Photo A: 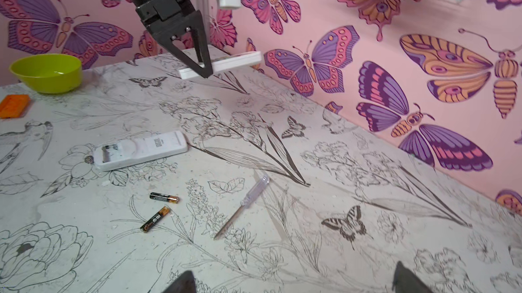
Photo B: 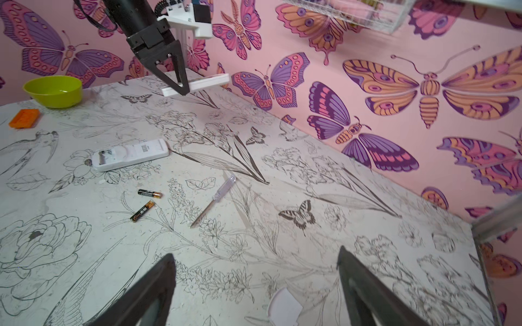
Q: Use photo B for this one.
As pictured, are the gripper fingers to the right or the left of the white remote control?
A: right
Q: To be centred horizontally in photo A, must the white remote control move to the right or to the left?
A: right
